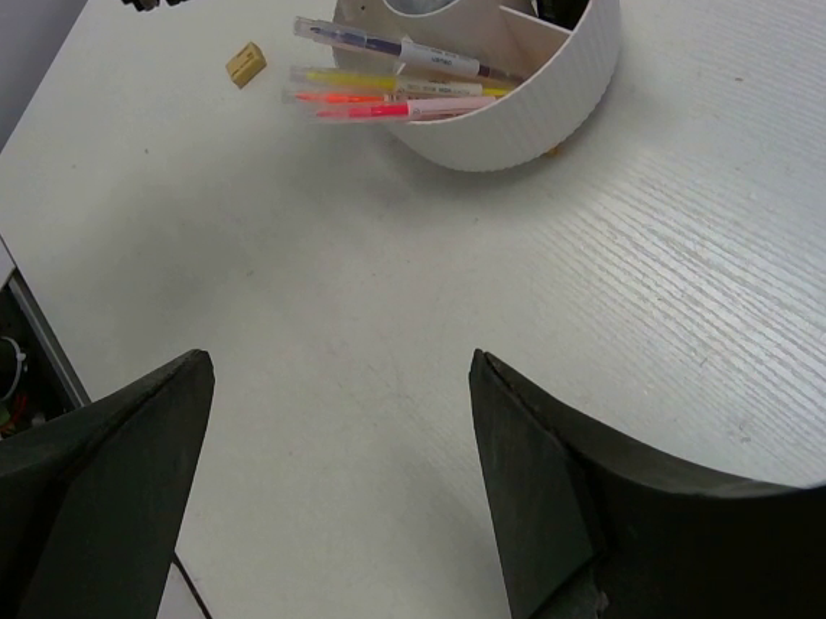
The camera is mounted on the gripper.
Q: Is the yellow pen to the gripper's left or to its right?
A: Left.
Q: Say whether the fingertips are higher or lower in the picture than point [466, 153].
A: Lower.
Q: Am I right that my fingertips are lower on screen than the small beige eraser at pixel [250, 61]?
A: Yes.
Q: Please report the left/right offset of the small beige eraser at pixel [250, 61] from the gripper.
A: 94 millimeters to the left.
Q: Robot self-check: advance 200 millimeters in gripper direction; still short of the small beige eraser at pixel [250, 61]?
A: Yes.
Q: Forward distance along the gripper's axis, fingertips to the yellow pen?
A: 184 millimeters.
